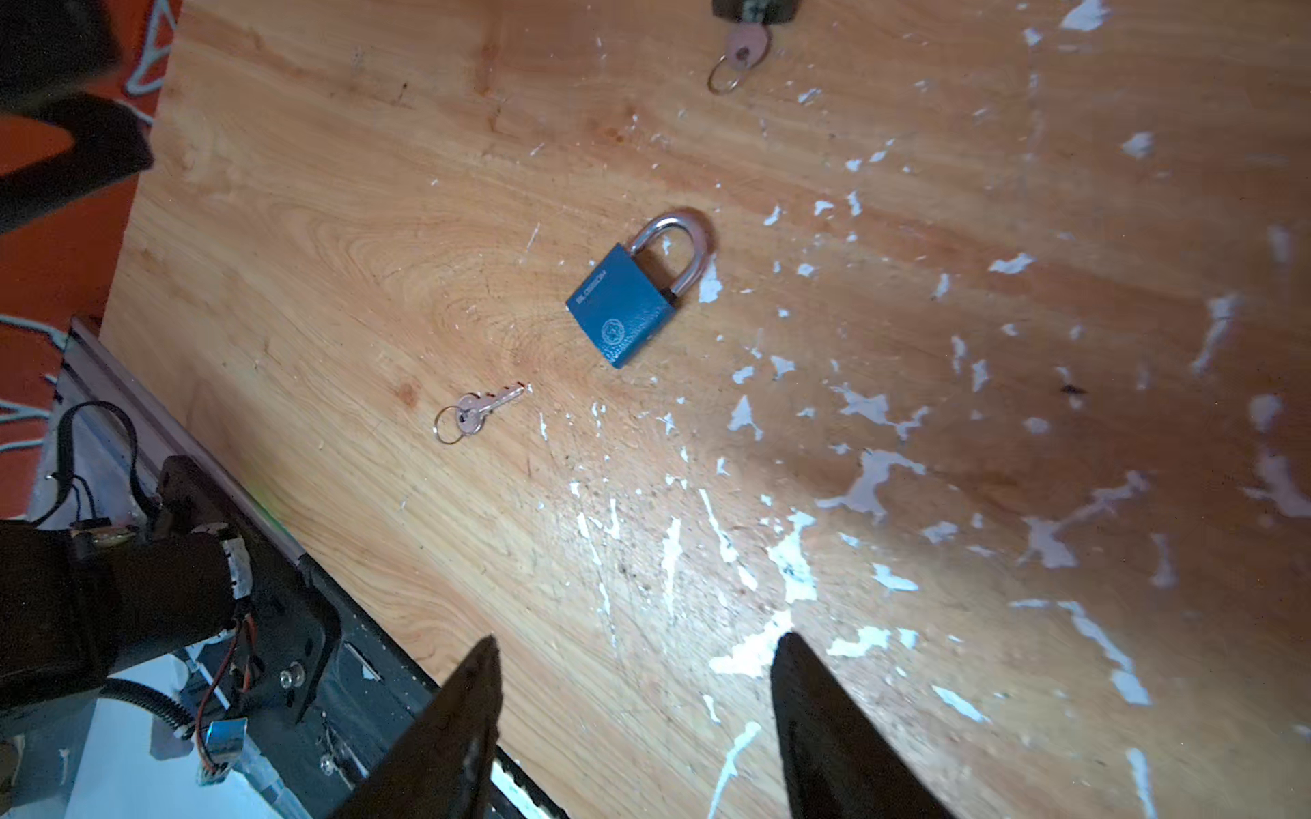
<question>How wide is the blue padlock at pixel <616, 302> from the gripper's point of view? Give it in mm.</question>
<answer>roughly 36 millimetres</answer>
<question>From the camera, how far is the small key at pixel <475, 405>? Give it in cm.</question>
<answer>Depth: 23.4 centimetres.</answer>
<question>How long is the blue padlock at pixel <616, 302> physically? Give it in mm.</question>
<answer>My estimate is 64 millimetres.</answer>
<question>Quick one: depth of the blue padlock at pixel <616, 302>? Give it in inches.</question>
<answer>The blue padlock at pixel <616, 302> sits about 7.5 inches away.</answer>
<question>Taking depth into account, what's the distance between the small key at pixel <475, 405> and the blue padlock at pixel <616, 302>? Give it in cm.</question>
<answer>About 9.5 centimetres.</answer>
